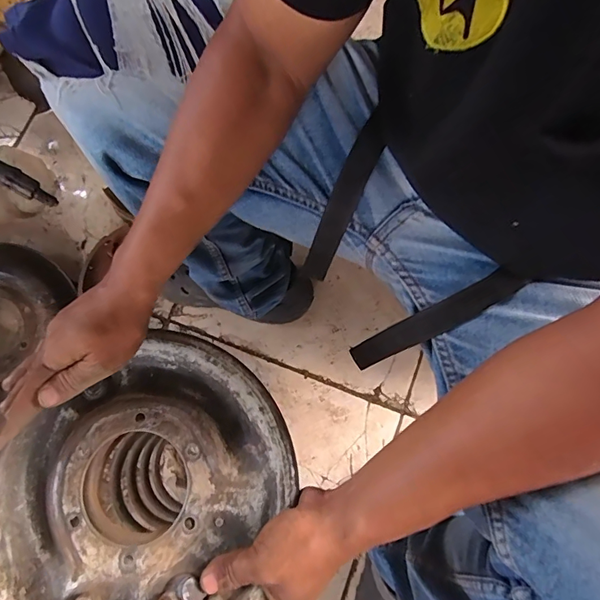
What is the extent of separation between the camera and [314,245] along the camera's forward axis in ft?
1.433

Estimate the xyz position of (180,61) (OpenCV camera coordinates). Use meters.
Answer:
(-0.100, -0.196, 0.352)

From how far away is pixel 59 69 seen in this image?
1.076ft

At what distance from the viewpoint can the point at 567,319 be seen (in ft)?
0.988

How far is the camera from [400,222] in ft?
1.301

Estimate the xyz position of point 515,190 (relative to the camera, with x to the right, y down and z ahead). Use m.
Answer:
(0.127, -0.065, 0.282)

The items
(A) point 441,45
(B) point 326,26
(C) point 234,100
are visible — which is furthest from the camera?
(C) point 234,100

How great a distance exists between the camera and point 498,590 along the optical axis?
0.333 m

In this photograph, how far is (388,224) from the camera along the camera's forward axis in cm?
40.0

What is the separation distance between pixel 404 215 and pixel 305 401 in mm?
386

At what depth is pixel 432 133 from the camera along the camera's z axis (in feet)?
0.957

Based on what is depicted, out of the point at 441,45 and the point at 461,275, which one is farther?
the point at 461,275

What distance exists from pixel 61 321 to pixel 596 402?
36.7 cm

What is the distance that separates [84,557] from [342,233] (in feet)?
1.179

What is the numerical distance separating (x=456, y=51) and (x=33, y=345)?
689 millimetres

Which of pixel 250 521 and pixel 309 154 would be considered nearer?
pixel 250 521

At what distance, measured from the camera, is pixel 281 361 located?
2.314 ft

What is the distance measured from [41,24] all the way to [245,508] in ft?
1.373

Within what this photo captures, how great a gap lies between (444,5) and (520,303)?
0.222 meters

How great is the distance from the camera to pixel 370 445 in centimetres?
68.8

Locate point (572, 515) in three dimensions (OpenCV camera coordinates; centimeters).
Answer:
(16.2, 13.1, 28.4)

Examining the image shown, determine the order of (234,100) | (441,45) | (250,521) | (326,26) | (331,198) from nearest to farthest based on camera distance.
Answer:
(441,45), (326,26), (234,100), (250,521), (331,198)

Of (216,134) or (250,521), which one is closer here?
(216,134)
